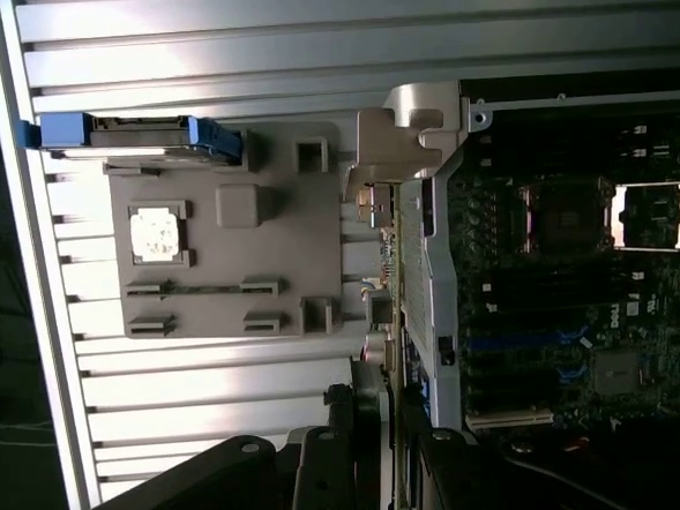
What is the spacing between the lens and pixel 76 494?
487mm

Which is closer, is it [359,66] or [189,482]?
[189,482]

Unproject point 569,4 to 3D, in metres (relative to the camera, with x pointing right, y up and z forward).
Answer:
(0.216, 0.236, 0.423)

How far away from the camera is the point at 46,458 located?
136.0 cm

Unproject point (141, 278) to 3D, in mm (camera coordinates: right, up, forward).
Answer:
(-194, -23, 447)

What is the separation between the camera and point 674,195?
40.5 cm

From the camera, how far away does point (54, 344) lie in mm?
467

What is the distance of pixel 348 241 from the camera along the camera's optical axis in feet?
1.486

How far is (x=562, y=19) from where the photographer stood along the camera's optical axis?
16.72 inches

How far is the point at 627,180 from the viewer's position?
1.396 ft

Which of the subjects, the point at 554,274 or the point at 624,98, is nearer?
the point at 624,98

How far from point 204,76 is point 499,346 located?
0.386m

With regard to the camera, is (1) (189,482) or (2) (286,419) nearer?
(1) (189,482)

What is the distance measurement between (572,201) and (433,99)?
0.758 ft

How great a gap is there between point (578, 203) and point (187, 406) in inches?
17.42

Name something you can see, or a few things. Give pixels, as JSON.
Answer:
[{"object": "gpu", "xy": [388, 317]}]

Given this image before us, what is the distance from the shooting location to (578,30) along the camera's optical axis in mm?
426

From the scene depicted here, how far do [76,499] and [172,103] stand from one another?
0.432 meters
